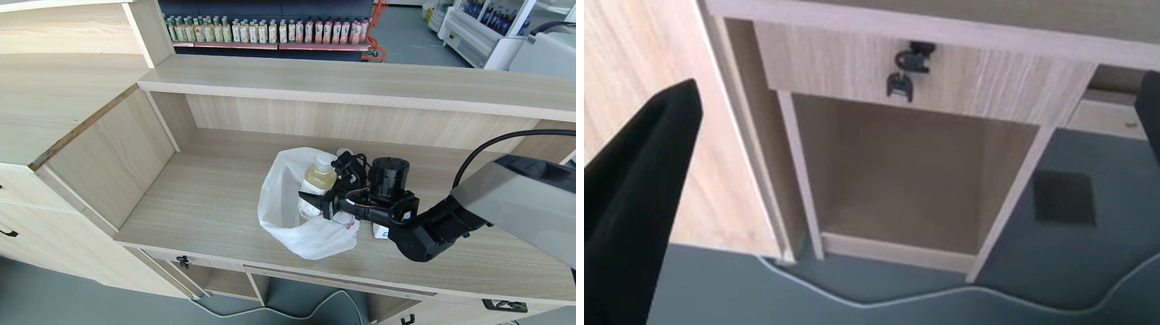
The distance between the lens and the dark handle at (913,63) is 18.4 inches.
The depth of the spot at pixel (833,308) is 40.8 inches.
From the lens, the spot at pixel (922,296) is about 41.2 inches away.
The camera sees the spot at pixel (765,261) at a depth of 41.9 inches.
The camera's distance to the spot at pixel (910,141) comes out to 41.0 inches.
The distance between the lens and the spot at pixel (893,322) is 40.4 inches.
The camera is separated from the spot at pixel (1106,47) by 16.7 inches.
